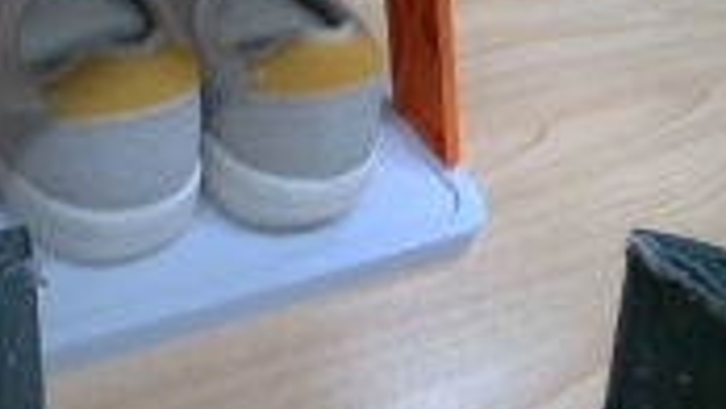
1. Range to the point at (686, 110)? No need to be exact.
458 mm
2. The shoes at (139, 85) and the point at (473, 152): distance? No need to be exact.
176 mm
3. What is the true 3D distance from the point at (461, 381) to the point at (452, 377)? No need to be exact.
3 mm
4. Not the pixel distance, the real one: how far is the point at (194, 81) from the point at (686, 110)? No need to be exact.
282 mm
